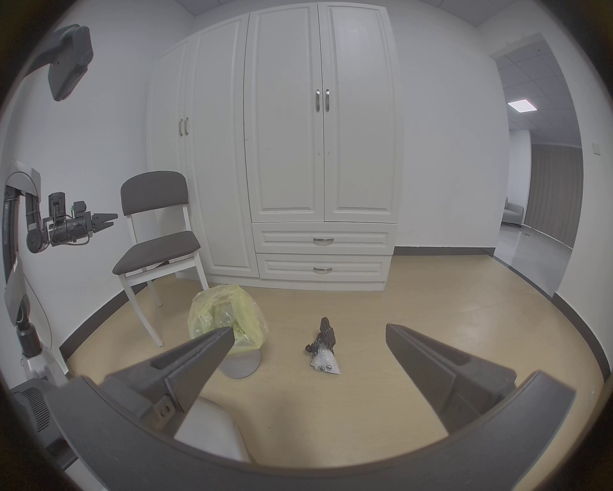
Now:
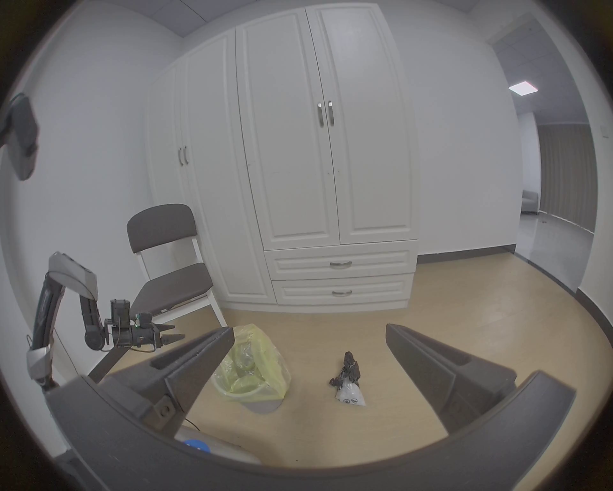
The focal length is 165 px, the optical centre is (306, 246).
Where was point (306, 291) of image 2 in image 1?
[289, 265]
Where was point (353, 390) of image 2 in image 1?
[328, 356]
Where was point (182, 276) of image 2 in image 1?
[170, 239]
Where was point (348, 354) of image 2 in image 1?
[324, 320]
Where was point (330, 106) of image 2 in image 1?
[328, 94]
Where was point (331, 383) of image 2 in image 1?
[307, 349]
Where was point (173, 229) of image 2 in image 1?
[165, 194]
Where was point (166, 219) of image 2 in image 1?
[160, 185]
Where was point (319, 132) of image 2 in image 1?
[315, 116]
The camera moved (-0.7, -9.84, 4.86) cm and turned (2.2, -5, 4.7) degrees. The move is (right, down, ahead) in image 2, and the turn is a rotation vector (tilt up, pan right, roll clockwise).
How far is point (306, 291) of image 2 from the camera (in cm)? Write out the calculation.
Match in image 1: (289, 265)
Lens distortion: small
Without the rotation = (289, 265) rotated by (-2.2, 5, -4.7) degrees = (305, 272)
Parallax in y = 272 - 291 = -19 px
Pixels from centre = 272 - 246 = 26 px
Depth = (focal length * move down - pixels from centre * move ahead) / parallax = (165 * (-9.84) - 26 * 4.86) / (-19) = (-1623.6 - 126.36) / (-19) = -1749.96 / (-19) = 92.1 cm
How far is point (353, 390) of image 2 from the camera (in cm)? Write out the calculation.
Match in image 1: (328, 356)
Lens distortion: too large to triangulate
Depth ~ 46.6 cm
